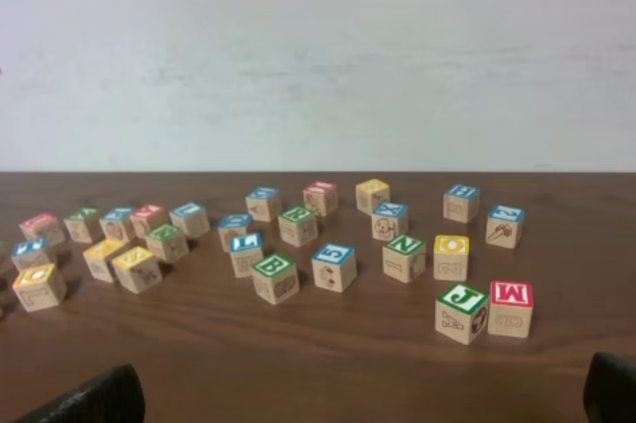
1. In pixel coordinates, is x of the yellow block at (x=453, y=244) minus x of the yellow-faced cube at (x=39, y=283) positive or negative?
positive
2. Which side of the yellow-faced cube at (x=39, y=283) do I nudge, left or right, so it ends up closer to the middle of the image?
left
